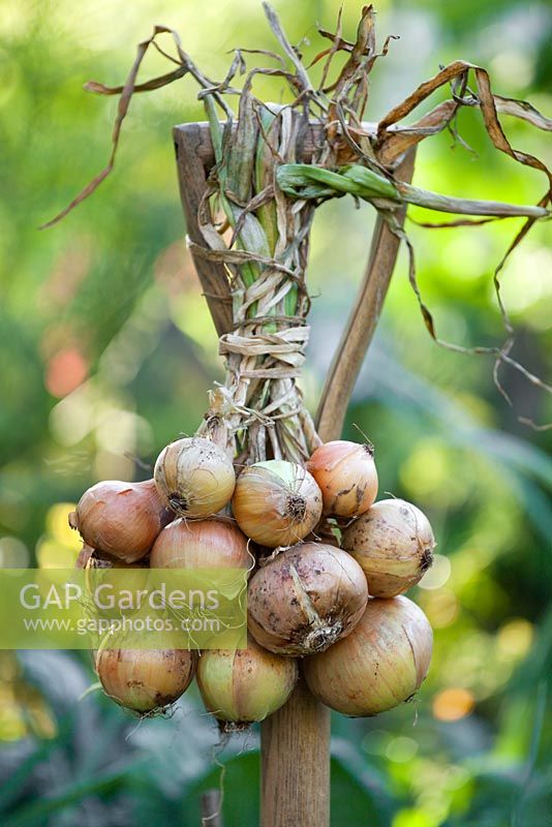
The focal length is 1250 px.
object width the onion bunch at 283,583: 0.191 m
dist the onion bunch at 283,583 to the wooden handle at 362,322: 0.187 m
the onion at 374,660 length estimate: 0.071 m
